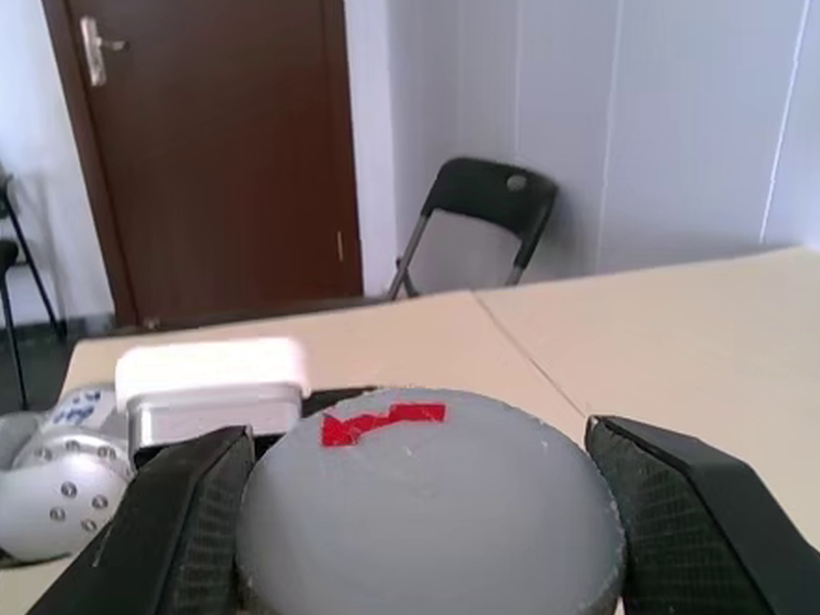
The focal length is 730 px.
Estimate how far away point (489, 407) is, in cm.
10.3
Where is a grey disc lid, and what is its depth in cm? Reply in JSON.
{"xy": [434, 565], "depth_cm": 8.1}
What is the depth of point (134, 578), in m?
0.064
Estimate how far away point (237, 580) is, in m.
0.087
